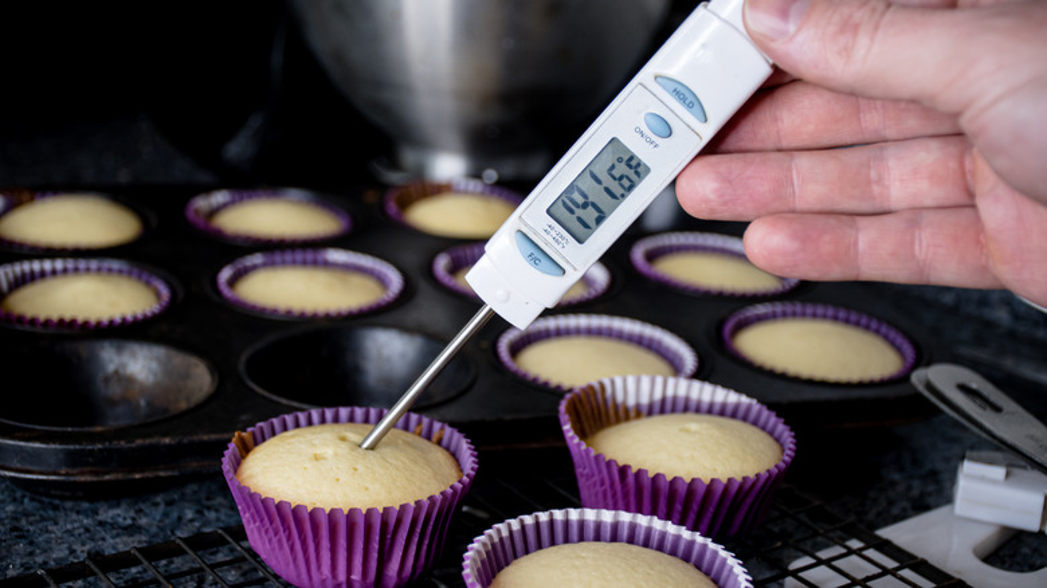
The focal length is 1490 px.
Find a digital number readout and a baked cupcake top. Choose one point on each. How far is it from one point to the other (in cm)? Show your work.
Digital number readout: pixel (597, 189), depth ≈ 38.2 cm
Baked cupcake top: pixel (346, 469), depth ≈ 39.4 cm
Offset in the image plane ≈ 9.8 cm
Depth offset = 39.4 − 38.2 = 1.2 cm
Total distance = √(offset in the image plane² + depth offset²) = √(9.8² + 1.2²) = 9.9 cm
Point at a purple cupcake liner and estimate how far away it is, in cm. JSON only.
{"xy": [655, 486], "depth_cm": 40.6}
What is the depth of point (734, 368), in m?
0.50
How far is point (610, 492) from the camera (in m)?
0.41
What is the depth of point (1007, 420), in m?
0.43
